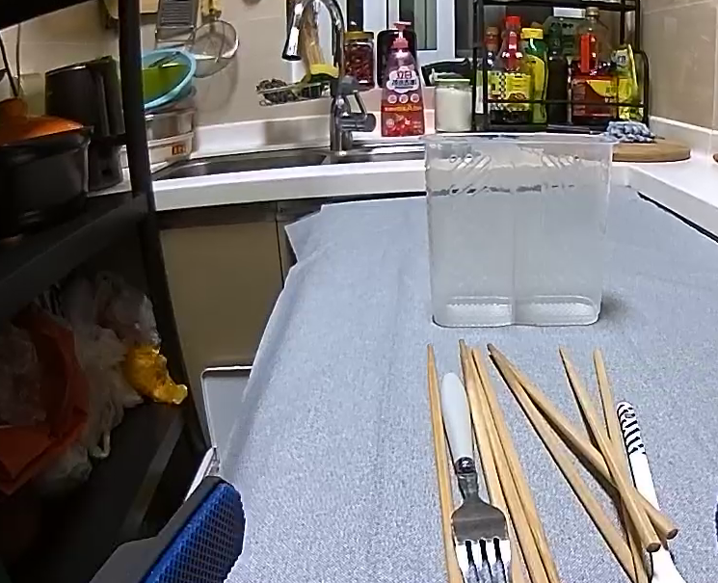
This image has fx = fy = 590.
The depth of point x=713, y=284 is 52 centimeters.
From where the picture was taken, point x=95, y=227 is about 76 centimeters away.
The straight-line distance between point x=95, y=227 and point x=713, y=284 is 76 centimeters.
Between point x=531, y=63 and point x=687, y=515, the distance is 123 centimeters.
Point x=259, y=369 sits 47 centimeters from the camera.
